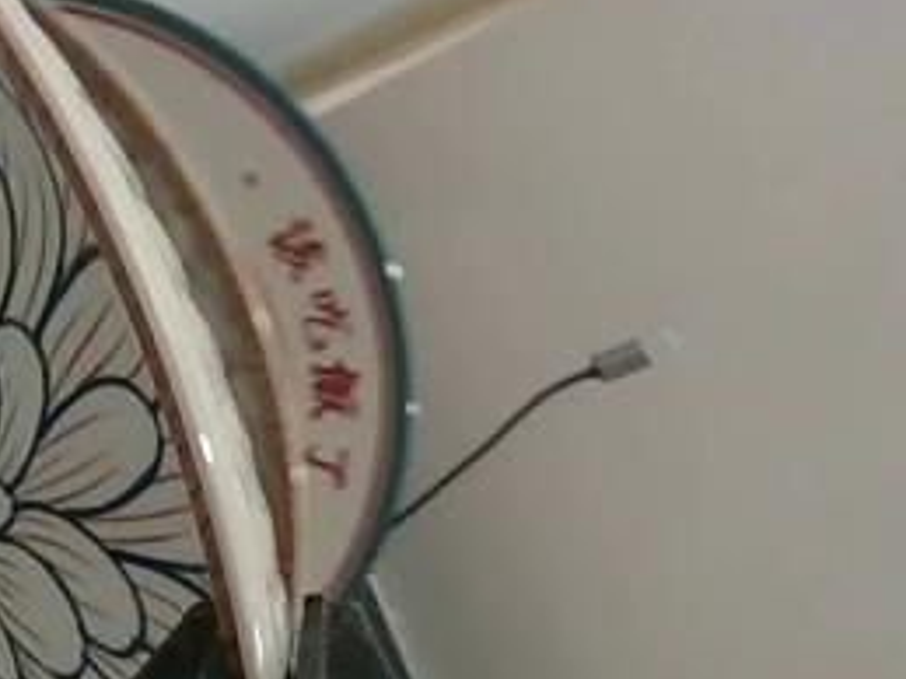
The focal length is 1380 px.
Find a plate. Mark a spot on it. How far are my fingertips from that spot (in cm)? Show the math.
Where the fingertips would meet: at (272, 635), depth ≈ 14.9 cm
Plate: at (295, 215), depth ≈ 33.5 cm
Ahead = object depth - fingertip depth = 33.5 - 14.9 = 18.6 cm
Right of the fingertips ≈ -0.3 cm
Down from the fingertips ≈ -7.9 cm
Straight-line distance = √(ahead² + right² + down²) = √(18.6² + (-0.3)² + (-7.9)²) = 20.2 cm
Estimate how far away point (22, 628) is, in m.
0.19
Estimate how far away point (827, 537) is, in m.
0.88
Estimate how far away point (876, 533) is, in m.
0.87
